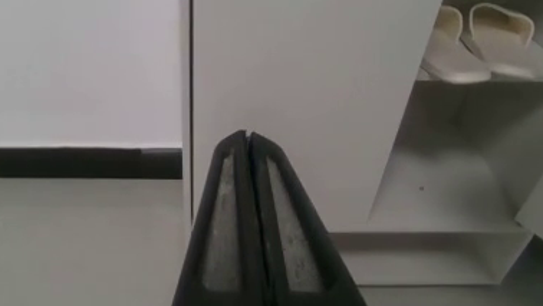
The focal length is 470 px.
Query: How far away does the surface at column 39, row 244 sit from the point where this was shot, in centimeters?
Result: 76.3 cm
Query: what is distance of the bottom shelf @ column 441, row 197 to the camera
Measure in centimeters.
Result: 76.7 cm
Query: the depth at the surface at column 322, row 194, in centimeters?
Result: 63.5 cm
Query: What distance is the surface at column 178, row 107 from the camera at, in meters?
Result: 0.827 m
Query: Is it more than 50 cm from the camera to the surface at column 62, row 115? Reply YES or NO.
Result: YES
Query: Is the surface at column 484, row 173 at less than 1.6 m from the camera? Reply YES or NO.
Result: YES
